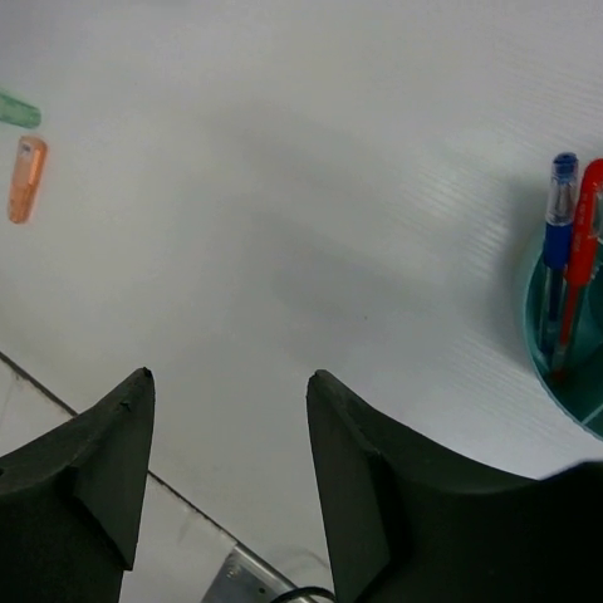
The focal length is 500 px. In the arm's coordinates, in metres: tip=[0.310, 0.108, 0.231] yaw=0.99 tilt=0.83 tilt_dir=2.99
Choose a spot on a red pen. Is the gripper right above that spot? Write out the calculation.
Red pen: at (598, 170)
Going straight down, the gripper lands at: (371, 299)
Error right in the picture ≈ 0.112 m
Error up in the picture ≈ 0.070 m
Picture right, in the arm's axes = (cos(yaw), sin(yaw)) = (cos(0.99), sin(0.99)) = (0.549, 0.836)
Picture up, in the arm's axes = (-sin(yaw), cos(yaw)) = (-0.836, 0.549)
Move = error right × picture right + error up × picture up = 0.112 × (0.549, 0.836) + 0.070 × (-0.836, 0.549) = (0.003, 0.132) m
Goal = tip + move = (0.310, 0.108) + (0.003, 0.132) = (0.313, 0.240) m
Distance to move = √(0.003² + 0.132²) = 0.132 m
Lined up (within 0.02 m)? 0.132 ≥ 0.02, so no
